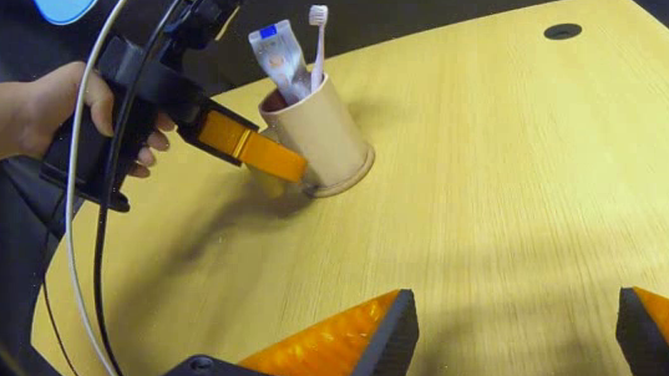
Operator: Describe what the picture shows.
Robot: A hand holds a gripper with orange fingers against a tan cup containing a toothbrush and a clear tube-like item on a light wooden table, with another gripper's orange and black fingers at the bottom edge.
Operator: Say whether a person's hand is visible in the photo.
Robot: Yes, at the left.
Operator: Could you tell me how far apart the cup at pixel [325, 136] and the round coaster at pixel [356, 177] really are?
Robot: 5.8 cm
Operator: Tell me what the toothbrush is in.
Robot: The toothbrush is in a tan cup.
